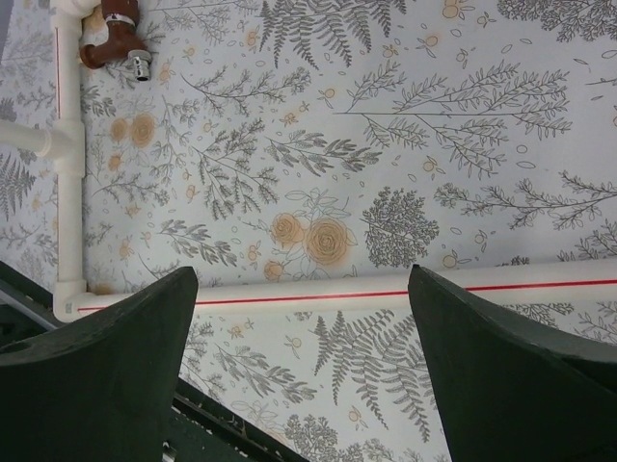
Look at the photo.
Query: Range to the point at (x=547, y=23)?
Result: 25.1 centimeters, roughly.
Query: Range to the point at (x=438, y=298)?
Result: 11.9 centimeters, roughly.
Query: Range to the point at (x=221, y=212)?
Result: 36.7 centimeters, roughly.
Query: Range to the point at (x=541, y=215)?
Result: 24.7 centimeters, roughly.
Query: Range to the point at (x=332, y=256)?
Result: 31.3 centimeters, roughly.
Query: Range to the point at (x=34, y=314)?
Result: 50.0 centimeters, roughly.
